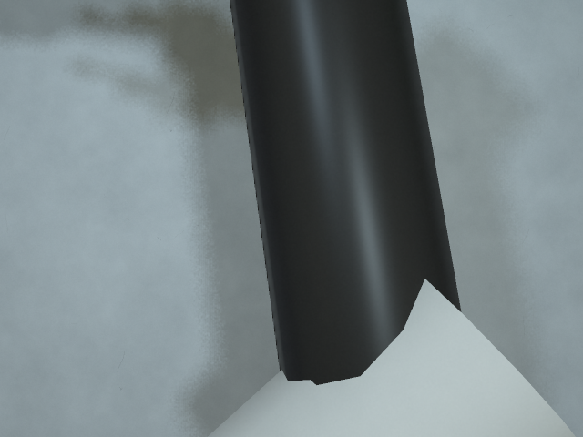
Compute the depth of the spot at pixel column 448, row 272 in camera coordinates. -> 17.9 cm
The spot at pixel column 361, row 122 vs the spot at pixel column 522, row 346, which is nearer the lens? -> The spot at pixel column 361, row 122
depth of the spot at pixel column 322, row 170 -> 17.1 cm
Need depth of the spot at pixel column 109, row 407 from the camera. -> 54.4 cm
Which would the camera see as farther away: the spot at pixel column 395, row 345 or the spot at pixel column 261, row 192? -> The spot at pixel column 261, row 192
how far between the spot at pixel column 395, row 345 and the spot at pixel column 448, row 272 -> 3.2 cm
